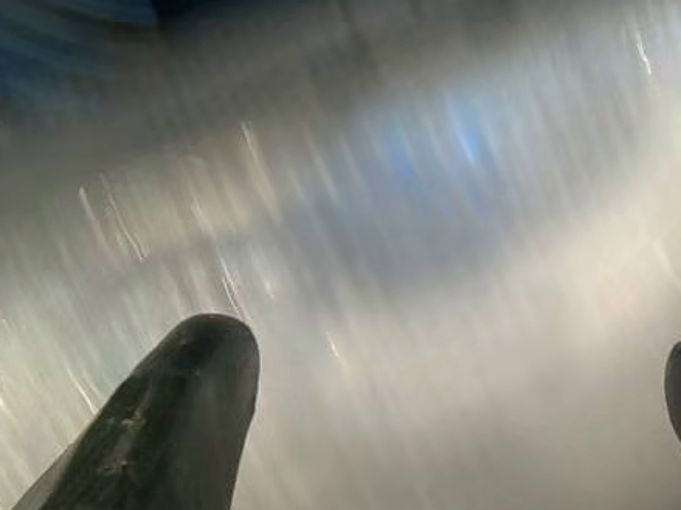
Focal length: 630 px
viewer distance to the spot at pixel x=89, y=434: 6.8 centimetres
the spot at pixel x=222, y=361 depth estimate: 8.7 centimetres
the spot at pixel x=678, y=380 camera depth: 9.5 centimetres
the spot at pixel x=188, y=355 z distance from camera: 8.2 centimetres
